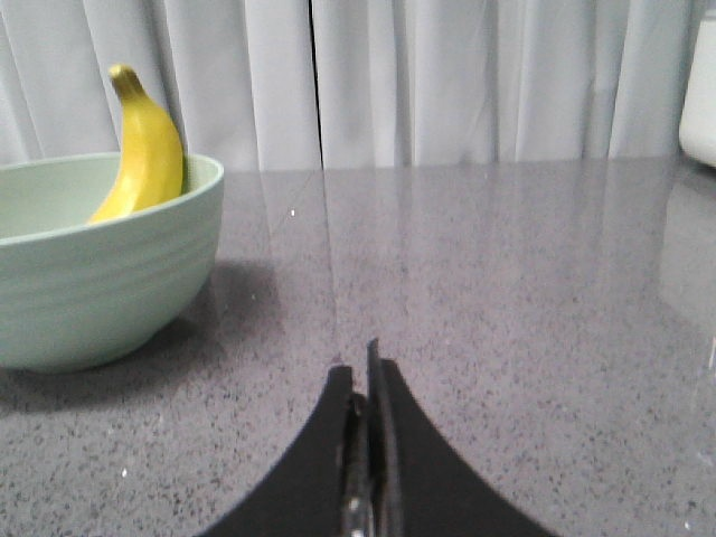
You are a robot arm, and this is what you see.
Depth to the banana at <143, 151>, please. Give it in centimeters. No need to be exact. 37
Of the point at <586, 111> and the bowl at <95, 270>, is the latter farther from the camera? no
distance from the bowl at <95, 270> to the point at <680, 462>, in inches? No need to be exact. 11
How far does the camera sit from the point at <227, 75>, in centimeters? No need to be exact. 74
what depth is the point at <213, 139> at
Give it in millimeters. 768
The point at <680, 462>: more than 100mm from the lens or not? yes
